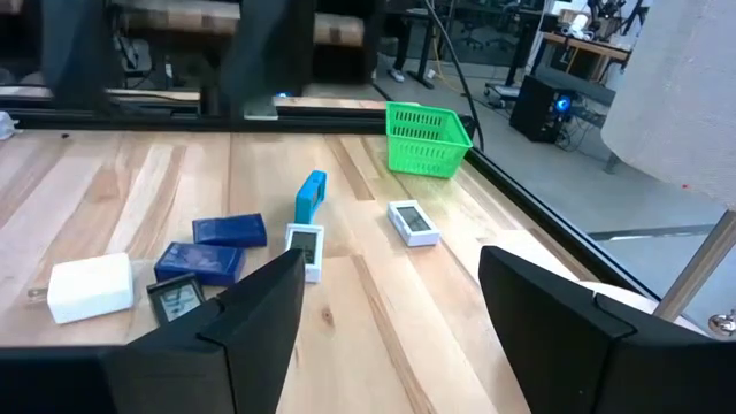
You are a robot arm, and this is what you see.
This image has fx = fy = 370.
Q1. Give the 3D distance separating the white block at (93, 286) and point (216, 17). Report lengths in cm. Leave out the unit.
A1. 19.8

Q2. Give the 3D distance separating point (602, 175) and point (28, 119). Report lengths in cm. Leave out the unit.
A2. 329.6

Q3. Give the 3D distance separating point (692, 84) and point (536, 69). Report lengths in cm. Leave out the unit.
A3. 366.1

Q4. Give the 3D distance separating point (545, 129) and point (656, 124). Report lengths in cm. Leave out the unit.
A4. 335.3

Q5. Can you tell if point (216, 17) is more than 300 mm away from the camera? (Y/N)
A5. N

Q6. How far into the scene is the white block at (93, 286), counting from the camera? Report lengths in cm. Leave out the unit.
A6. 24.9

